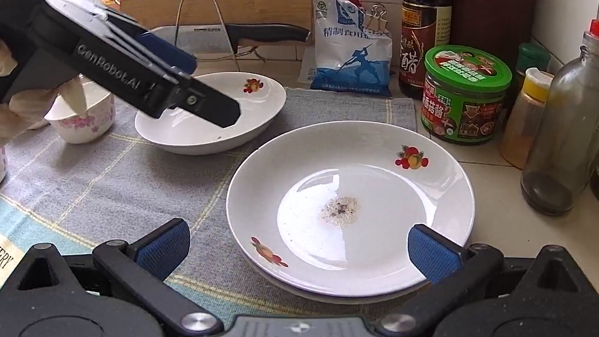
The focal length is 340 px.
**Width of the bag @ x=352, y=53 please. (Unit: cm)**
Roughly 11.0 centimetres.

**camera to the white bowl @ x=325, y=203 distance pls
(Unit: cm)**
Somewhere near 27.8 centimetres.

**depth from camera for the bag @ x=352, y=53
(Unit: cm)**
44.1 centimetres or so.

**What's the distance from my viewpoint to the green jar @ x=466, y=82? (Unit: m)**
Approximately 0.307 metres.

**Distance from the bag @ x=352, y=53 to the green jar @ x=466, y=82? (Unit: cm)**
My estimate is 17.5 centimetres.

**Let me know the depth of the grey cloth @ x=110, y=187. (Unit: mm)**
315 millimetres, roughly.

